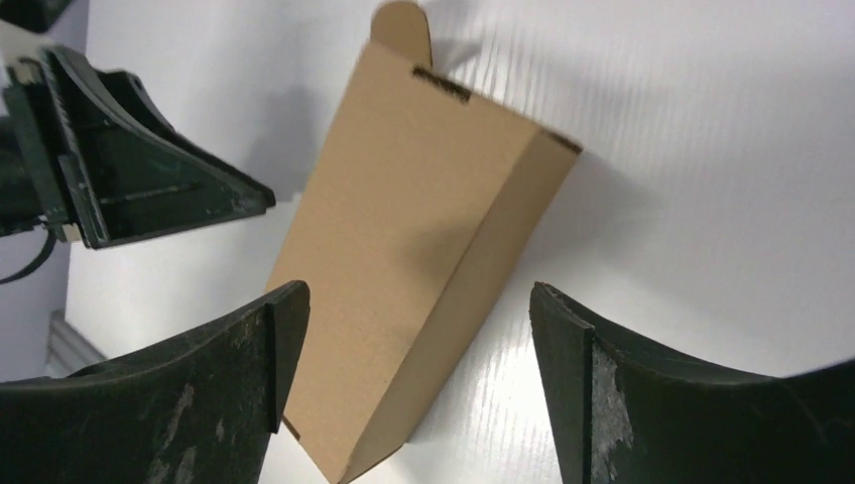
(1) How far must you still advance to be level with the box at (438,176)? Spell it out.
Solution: four centimetres
